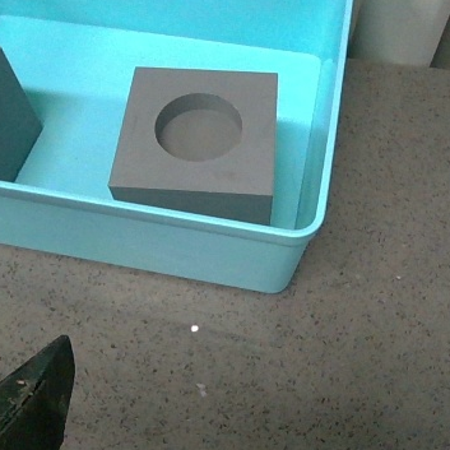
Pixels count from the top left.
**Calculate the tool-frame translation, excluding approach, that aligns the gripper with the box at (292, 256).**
0.024m right; 0.073m down

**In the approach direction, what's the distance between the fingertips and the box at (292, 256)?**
around 0.149m

